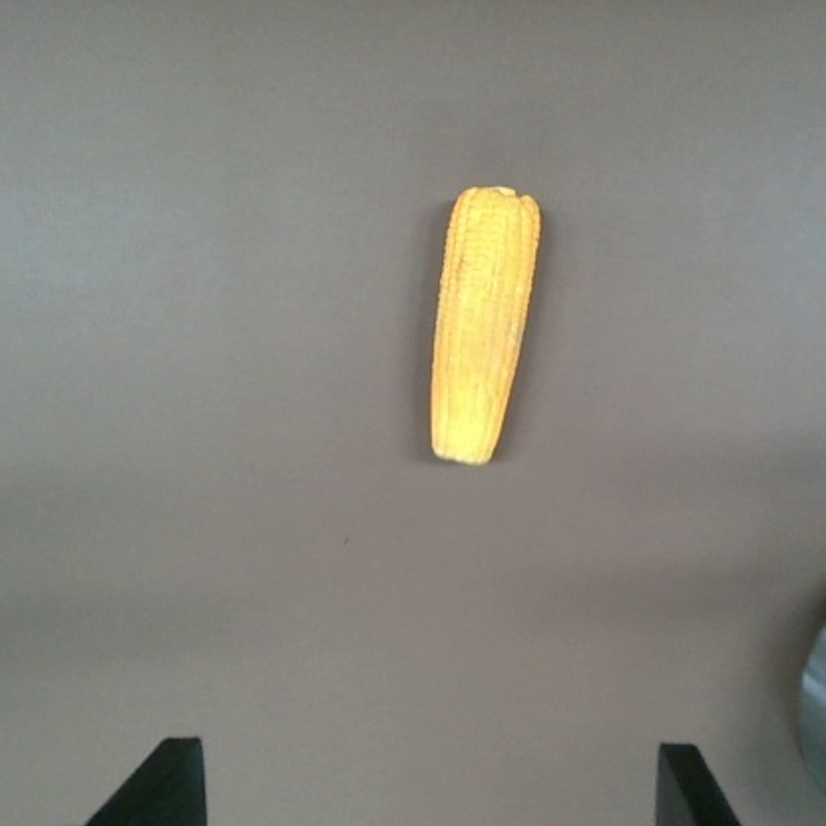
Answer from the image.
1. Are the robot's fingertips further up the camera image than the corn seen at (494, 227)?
no
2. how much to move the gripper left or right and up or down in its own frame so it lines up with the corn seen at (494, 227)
0.016 metres right and 0.166 metres up
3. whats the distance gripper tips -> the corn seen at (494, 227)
0.318 metres
